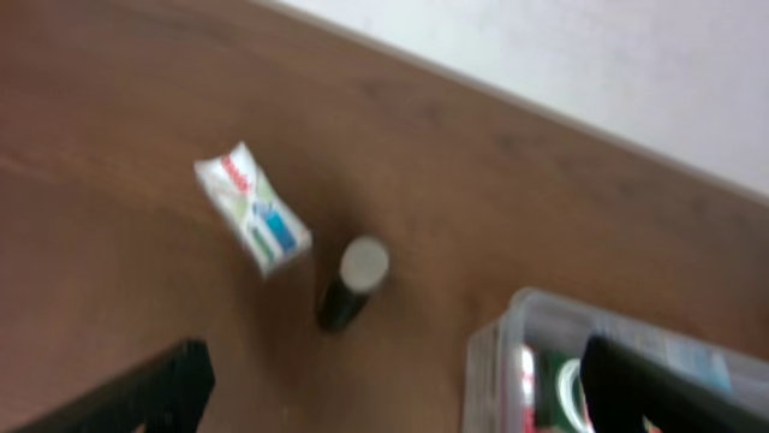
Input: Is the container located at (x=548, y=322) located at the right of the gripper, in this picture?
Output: Yes
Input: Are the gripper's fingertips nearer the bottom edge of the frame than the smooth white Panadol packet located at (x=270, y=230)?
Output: Yes
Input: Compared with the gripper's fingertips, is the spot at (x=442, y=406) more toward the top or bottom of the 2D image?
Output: Bottom
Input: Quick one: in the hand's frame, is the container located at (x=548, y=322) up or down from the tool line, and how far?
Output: Down: 16.0 cm
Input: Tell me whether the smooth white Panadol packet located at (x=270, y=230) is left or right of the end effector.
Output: Left
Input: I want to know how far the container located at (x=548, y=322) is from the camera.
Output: Approx. 33.9 cm
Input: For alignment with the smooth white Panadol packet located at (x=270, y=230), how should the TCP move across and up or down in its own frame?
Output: Left: 10.0 cm, down: 8.6 cm
